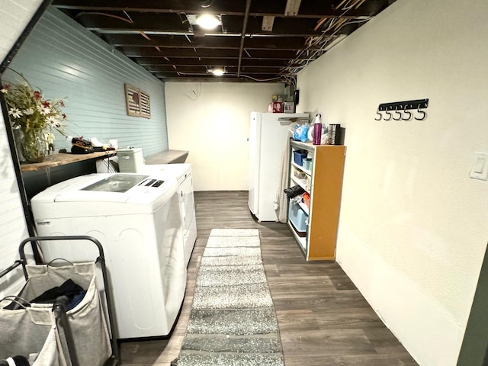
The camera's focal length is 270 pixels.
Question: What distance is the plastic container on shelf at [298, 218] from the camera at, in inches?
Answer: 120.2 inches

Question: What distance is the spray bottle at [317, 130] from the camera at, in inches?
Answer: 101.5 inches

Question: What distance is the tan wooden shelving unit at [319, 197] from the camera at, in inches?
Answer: 101.9 inches

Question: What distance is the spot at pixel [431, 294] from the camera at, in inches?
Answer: 63.4 inches

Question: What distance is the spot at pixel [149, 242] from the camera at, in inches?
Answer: 64.9 inches

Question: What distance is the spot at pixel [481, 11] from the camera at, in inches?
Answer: 53.9 inches

